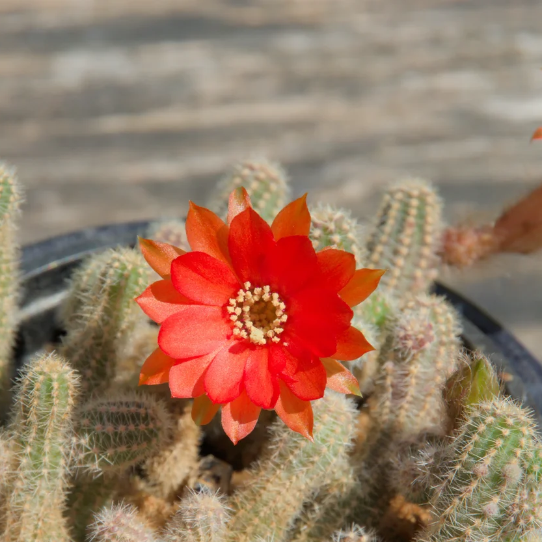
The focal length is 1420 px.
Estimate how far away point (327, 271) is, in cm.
22.2
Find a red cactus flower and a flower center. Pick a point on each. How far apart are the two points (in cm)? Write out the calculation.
Red cactus flower: pixel (254, 317), depth ≈ 23.4 cm
Flower center: pixel (257, 314), depth ≈ 23.5 cm
Offset in the image plane ≈ 0.1 cm
Depth offset = 23.5 − 23.4 = 0.1 cm
Distance = √(offset in the image plane² + depth offset²) = √(0.1² + 0.1²) = 0.1 cm
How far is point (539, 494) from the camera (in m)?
0.22
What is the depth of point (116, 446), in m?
0.24
